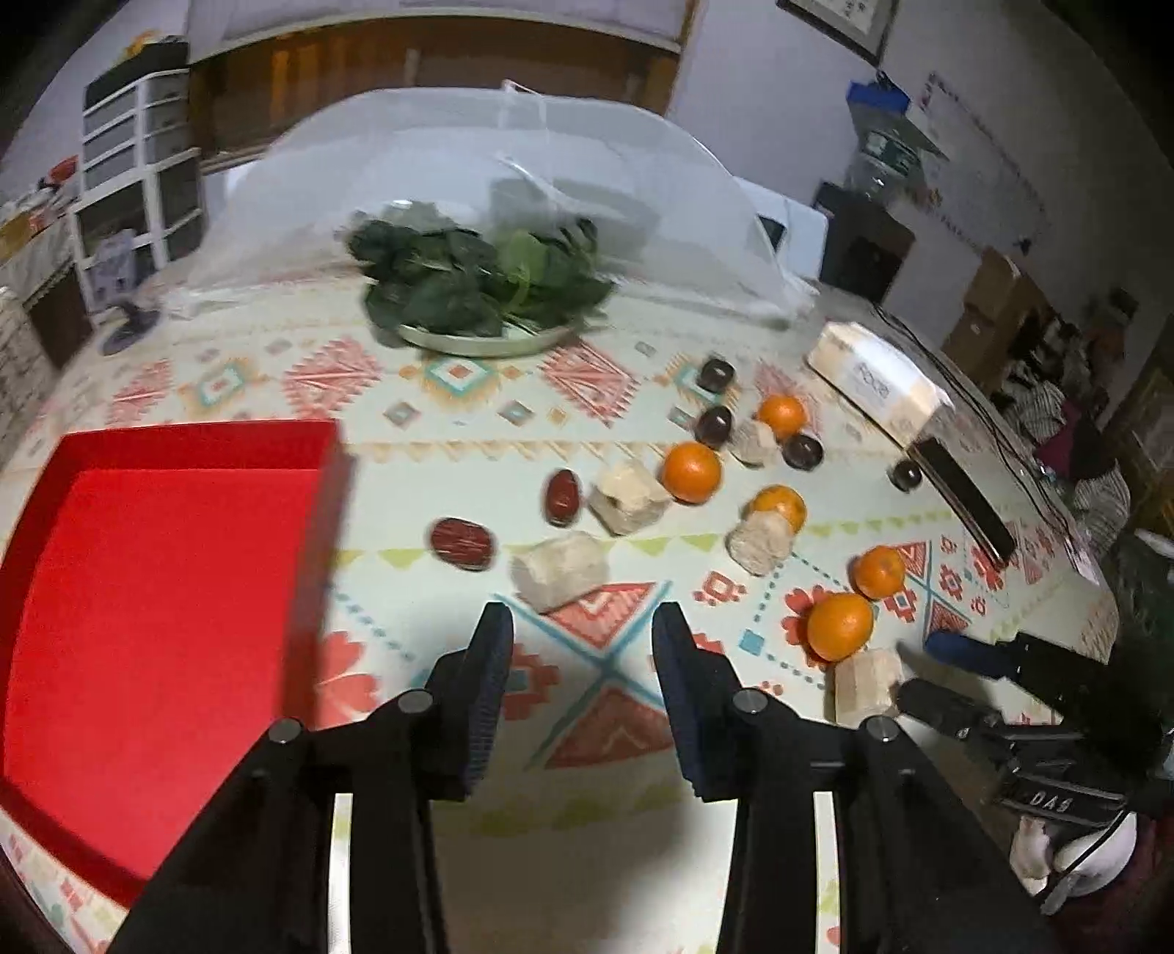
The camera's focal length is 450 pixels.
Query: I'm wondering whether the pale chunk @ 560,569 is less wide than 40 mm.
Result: Yes.
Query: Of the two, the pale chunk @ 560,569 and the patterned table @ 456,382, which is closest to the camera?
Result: The pale chunk.
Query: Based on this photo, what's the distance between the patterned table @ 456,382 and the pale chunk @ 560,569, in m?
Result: 0.168 m.
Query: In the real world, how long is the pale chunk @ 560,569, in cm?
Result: 4.2 cm.
